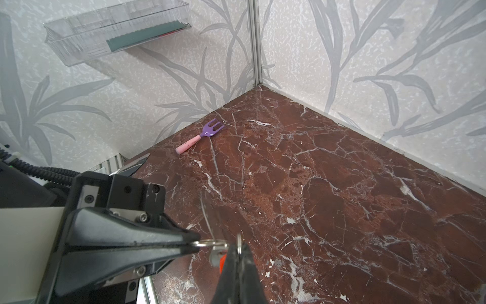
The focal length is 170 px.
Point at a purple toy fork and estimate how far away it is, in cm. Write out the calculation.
Pixel: (208, 130)
Endpoints: (178, 154), (220, 121)
Size in the image = √((220 - 178)² + (154 - 121)²) = 53 px
Actual size ≈ 20.1 cm
Depth = focal length · actual size / size in the image = 170 · 20.1 / 53 = 64.5 cm
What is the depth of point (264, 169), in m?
0.538
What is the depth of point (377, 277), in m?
0.333
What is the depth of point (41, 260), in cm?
11.0
